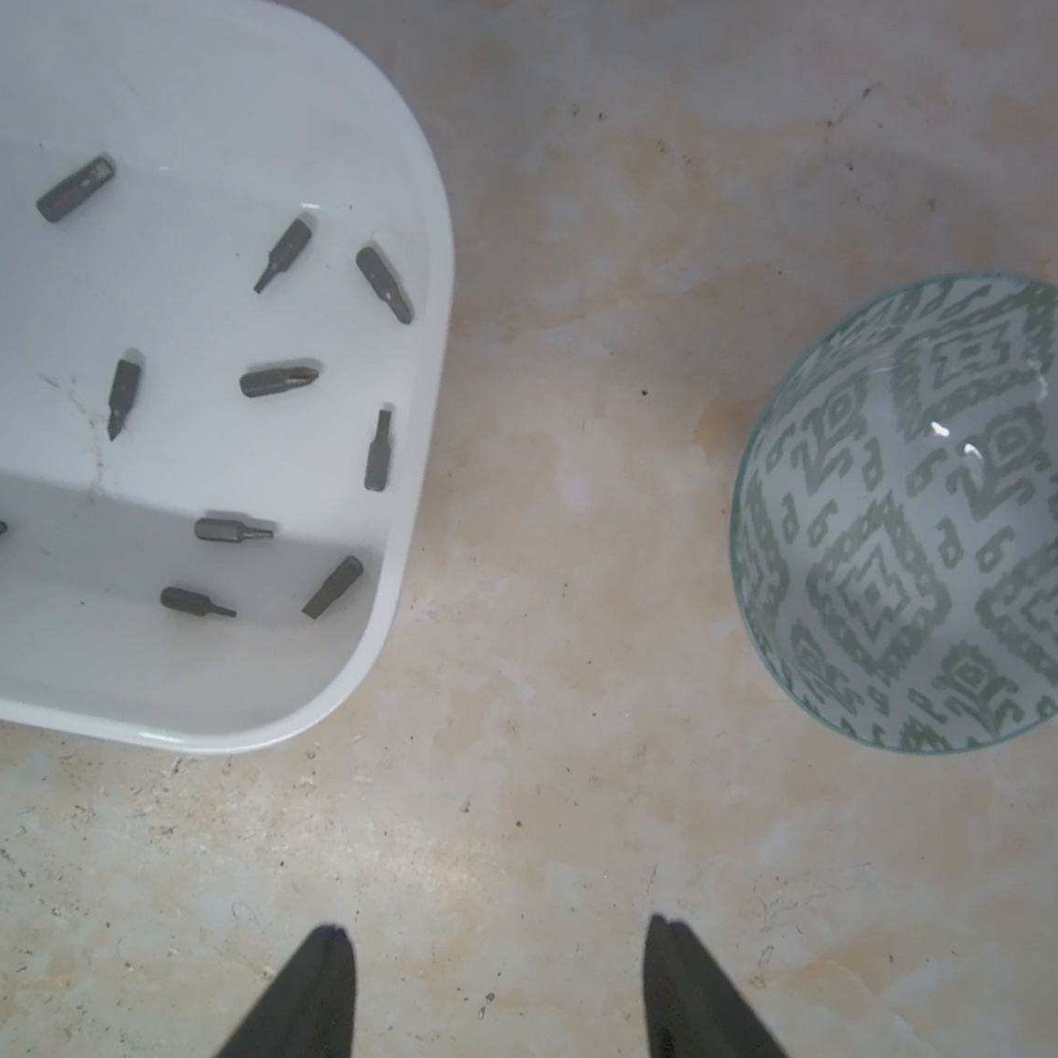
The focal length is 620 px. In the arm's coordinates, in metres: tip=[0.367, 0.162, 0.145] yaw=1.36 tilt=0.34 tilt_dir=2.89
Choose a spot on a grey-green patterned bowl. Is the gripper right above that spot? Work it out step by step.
Grey-green patterned bowl: pixel (954, 505)
Spot straight below the gripper: (500, 671)
Gap right in the image: about 0.150 m
Gap up in the image: about 0.058 m
Image right, in the arm's axes = (cos(yaw), sin(yaw)) = (cos(1.36), sin(1.36)) = (0.209, 0.978)
Image up, in the arm's axes = (-sin(yaw), cos(yaw)) = (-0.978, 0.209)
Move = gap right * image right + gap up * image up = 0.150 * (0.209, 0.978) + 0.058 * (-0.978, 0.209) = (-0.025, 0.159) m
Goal = tip + move = (0.367, 0.162) + (-0.025, 0.159) = (0.342, 0.321) m
Length of the move = sqrt((-0.025)^2 + 0.159^2) = 0.161 m
Lined up (within 0.02 m)? 0.161 >= 0.02, so no
